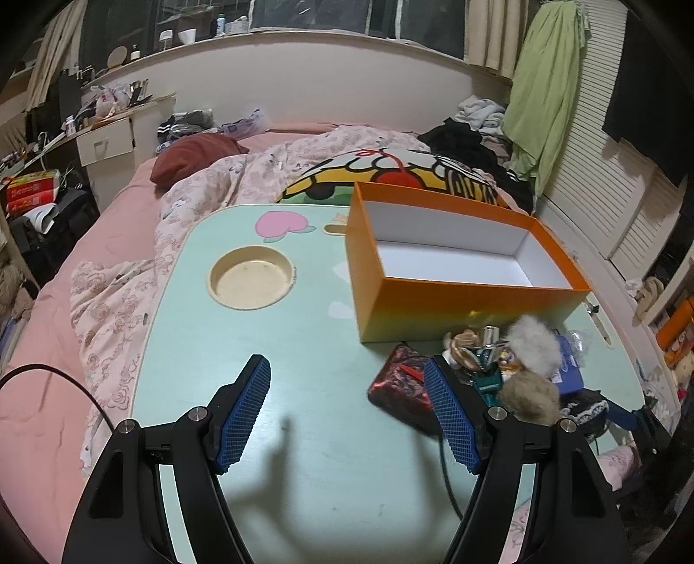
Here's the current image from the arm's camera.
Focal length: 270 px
Please determine how far apart the red pouch near (401, 382) and point (446, 260) are. approx 171 mm
Is the gap between the camera and the table near (303, 391) smaller than 250 mm? Yep.
